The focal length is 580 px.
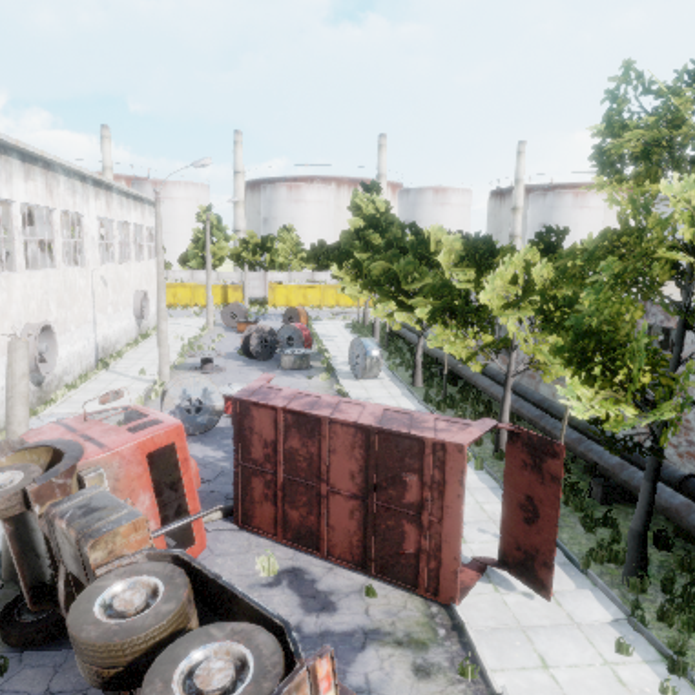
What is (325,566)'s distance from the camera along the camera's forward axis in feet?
39.1

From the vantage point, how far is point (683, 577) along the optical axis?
1192 centimetres

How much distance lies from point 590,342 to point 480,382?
46.9ft

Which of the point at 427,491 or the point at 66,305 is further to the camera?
the point at 66,305

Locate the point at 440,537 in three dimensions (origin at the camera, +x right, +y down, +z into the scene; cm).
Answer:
(167, 346, 1057)

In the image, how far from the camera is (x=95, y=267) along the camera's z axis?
30.9m

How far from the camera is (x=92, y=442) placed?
9971 millimetres

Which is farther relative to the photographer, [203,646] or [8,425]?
[8,425]

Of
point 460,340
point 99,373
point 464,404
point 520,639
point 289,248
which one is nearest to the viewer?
point 520,639

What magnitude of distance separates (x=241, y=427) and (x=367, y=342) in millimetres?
16498

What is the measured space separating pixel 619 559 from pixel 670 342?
12.8 metres

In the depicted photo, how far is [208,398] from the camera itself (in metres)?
20.1

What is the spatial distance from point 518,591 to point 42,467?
29.8 feet

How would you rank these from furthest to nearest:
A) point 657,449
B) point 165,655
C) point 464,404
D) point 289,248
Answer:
point 289,248
point 464,404
point 657,449
point 165,655

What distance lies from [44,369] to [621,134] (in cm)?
2148

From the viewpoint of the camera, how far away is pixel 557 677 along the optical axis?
8.95 meters

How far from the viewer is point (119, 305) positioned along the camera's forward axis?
117 ft

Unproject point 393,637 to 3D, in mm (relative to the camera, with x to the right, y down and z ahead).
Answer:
(752, 4902, 9759)

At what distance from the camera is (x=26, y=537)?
361 inches

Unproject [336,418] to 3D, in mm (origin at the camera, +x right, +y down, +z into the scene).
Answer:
(-236, 1418, 11454)

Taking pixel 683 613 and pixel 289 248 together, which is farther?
pixel 289 248

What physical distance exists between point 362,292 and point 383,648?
95.4ft

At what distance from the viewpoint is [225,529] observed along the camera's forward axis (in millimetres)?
13343
